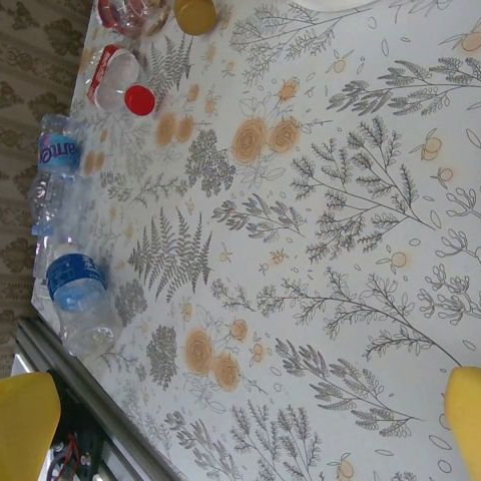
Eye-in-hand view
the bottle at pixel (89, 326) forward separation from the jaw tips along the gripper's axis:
0.312 meters
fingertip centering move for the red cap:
0.121 meters left, 0.032 meters up
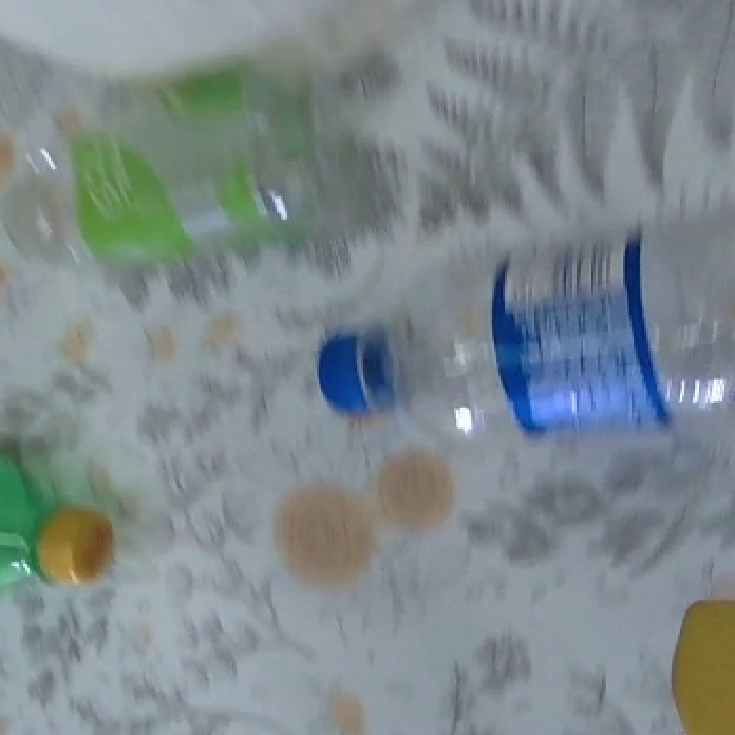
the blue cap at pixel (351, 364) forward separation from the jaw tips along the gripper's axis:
0.178 meters
